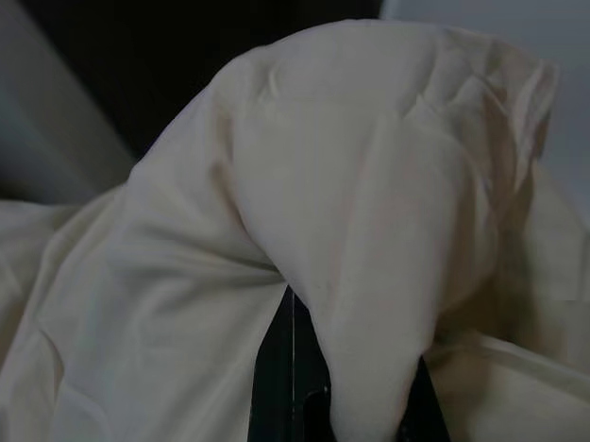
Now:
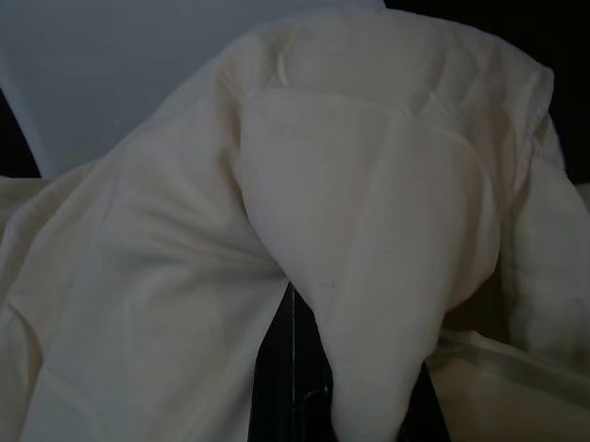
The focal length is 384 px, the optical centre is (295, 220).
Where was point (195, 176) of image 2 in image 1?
[191, 189]
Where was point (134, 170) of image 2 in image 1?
[139, 188]
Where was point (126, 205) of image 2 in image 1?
[132, 221]
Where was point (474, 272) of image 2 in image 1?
[462, 266]
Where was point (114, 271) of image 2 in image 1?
[121, 285]
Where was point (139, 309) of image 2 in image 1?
[141, 321]
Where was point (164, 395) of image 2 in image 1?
[160, 404]
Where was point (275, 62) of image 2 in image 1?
[265, 80]
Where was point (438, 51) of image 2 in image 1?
[425, 57]
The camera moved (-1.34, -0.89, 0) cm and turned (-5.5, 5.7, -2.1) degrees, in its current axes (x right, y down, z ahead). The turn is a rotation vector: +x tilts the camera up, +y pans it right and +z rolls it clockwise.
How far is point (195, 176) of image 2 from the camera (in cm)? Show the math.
Match in image 1: (191, 189)
Lens distortion: small
With the camera's turn undone = (191, 189) rotated by (5.5, -5.7, 2.1) degrees = (149, 145)
Disparity in x = 149 - 195 = -46 px
Pixels from centre = 149 - 295 = -146 px
Depth = (focal length * move right - pixels from centre * move ahead) / disparity = (384 * (-1.34) - (-146) * 0) / (-46) = (-514.56 - 0) / (-46) = -514.56 / (-46) = 11.2 cm
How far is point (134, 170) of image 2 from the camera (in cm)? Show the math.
Match in image 1: (139, 188)
Lens distortion: small
With the camera's turn undone = (139, 188) rotated by (5.5, -5.7, 2.1) degrees = (92, 141)
Disparity in x = 92 - 134 = -42 px
Pixels from centre = 92 - 295 = -203 px
Depth = (focal length * move right - pixels from centre * move ahead) / disparity = (384 * (-1.34) - (-203) * 0) / (-42) = (-514.56 - 0) / (-42) = -514.56 / (-42) = 12.3 cm
